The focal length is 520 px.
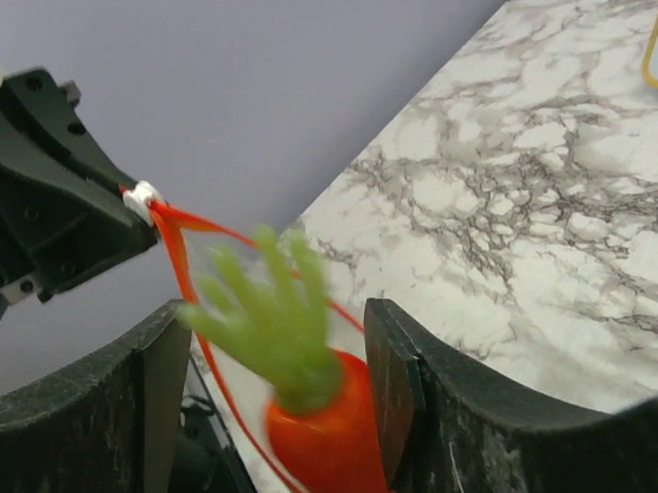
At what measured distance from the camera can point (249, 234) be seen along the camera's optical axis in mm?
763

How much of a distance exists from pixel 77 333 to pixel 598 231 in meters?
0.64

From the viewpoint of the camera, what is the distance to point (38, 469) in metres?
0.06

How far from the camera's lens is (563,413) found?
0.220 feet

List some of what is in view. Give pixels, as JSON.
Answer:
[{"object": "orange carrot", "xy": [330, 431]}]

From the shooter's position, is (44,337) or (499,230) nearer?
(499,230)

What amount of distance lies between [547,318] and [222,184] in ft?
1.54

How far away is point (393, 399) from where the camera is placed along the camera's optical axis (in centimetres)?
11.0

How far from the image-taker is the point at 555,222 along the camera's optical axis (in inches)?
18.30

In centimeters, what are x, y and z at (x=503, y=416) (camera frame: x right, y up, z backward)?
(2.1, -2.1, -6.4)

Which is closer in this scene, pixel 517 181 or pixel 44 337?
pixel 517 181

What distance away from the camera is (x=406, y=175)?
650 mm

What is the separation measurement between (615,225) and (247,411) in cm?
39.0

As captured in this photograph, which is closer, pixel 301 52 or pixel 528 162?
pixel 528 162

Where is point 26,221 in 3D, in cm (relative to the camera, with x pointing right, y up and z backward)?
(-13.6, 1.1, -22.3)

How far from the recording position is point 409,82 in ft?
2.66

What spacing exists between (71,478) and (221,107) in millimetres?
667

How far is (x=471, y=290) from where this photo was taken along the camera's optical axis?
471 millimetres
